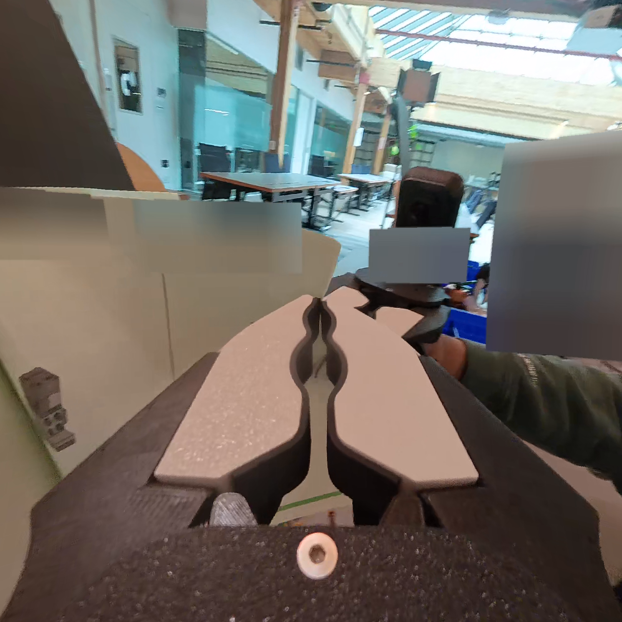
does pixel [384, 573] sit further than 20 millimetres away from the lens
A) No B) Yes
B) Yes
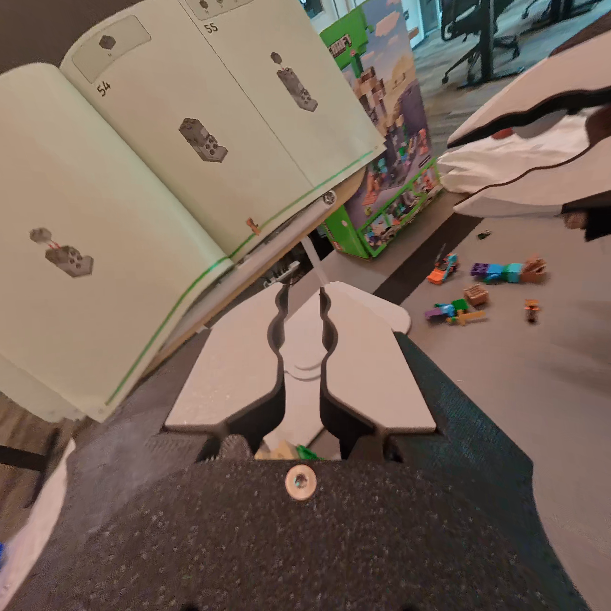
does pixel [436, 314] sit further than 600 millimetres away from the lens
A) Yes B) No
B) No
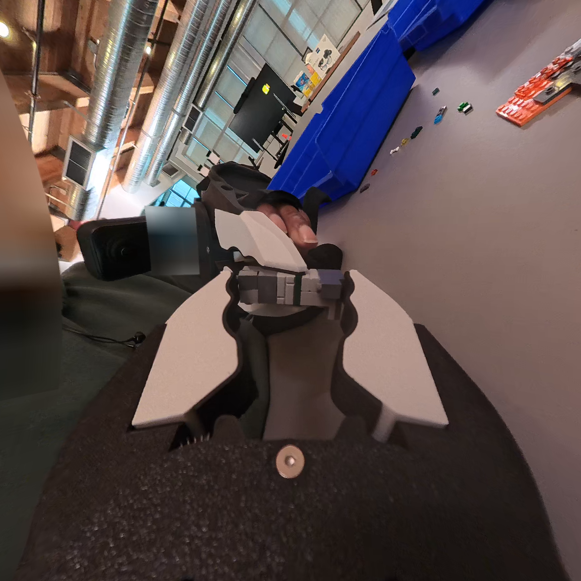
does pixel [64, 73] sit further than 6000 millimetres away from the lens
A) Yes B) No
B) No
